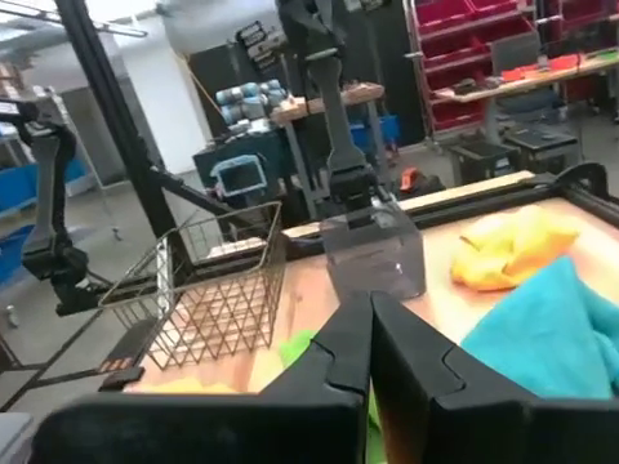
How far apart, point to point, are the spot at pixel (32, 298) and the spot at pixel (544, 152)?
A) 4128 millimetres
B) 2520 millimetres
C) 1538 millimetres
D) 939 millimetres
A)
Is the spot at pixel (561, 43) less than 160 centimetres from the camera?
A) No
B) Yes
A)
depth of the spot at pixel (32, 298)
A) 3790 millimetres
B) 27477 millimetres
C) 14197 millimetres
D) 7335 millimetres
A)
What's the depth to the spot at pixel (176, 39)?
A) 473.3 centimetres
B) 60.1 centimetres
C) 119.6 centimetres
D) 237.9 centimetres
A)
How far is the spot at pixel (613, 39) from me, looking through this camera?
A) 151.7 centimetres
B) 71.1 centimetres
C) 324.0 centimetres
C)
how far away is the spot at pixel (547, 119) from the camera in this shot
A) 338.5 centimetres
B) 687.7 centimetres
A)
